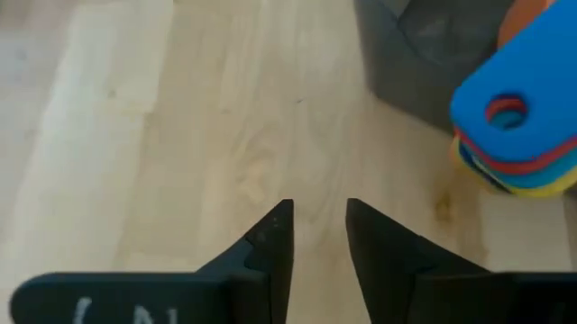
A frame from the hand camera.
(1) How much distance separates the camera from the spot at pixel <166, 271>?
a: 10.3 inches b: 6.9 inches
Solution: b: 6.9 inches
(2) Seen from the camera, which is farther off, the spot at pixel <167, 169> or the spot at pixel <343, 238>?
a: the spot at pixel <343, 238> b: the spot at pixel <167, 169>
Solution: b: the spot at pixel <167, 169>
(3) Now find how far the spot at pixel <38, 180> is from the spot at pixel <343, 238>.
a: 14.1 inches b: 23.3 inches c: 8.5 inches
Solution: c: 8.5 inches
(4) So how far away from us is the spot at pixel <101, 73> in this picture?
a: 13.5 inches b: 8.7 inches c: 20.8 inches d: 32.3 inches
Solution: b: 8.7 inches
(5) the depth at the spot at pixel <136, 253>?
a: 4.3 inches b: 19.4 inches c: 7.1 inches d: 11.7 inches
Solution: c: 7.1 inches
